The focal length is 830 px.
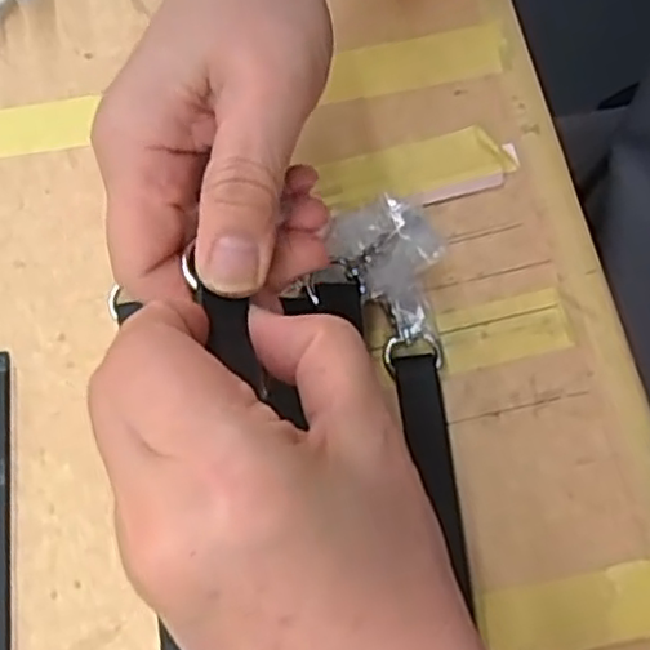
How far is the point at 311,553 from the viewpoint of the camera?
0.180 m

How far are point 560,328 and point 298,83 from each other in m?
0.155

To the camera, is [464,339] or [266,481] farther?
[464,339]

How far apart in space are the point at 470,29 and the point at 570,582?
227 millimetres

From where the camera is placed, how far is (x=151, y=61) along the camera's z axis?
9.28 inches

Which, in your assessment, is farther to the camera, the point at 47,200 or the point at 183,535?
the point at 47,200

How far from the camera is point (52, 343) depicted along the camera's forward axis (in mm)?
330

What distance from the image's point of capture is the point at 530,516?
1.036ft

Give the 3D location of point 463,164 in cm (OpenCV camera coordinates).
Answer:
(5.7, -6.7, 34.6)

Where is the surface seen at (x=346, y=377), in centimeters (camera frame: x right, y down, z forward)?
(0.5, 1.3, 22.1)

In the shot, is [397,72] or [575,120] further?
[575,120]

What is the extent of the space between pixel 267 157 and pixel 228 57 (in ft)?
0.100

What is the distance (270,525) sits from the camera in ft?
0.577

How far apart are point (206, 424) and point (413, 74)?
22.8 cm

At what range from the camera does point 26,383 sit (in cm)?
32.6

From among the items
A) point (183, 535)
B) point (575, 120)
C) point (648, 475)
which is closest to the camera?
point (183, 535)

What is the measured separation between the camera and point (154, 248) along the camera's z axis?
240 millimetres

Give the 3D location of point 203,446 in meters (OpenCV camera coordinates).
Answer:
(-0.027, 0.026, 0.179)

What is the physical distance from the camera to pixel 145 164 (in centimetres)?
23.5

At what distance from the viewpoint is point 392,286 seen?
0.315 meters

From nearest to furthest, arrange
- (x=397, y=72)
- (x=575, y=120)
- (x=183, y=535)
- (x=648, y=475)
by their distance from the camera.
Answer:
(x=183, y=535) → (x=648, y=475) → (x=397, y=72) → (x=575, y=120)

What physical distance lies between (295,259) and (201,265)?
3.3cm

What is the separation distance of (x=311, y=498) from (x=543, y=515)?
6.34 inches
